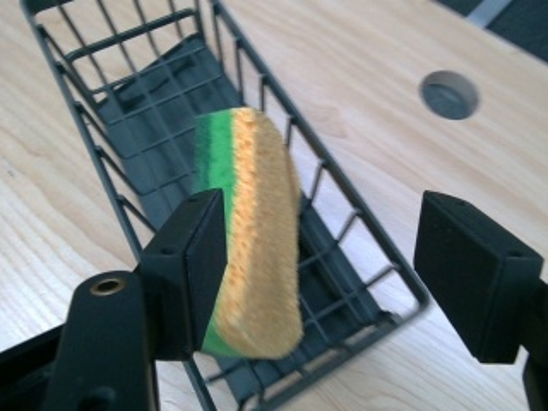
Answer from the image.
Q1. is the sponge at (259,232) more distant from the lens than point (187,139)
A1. No.

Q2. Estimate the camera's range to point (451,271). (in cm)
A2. It's roughly 8.5cm from the lens.

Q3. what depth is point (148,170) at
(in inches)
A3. Roughly 8.7in from the viewpoint.

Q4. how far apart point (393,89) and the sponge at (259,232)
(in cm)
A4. 21.6cm

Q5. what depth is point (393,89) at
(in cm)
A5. About 29.7cm.

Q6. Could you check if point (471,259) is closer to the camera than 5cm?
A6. No.

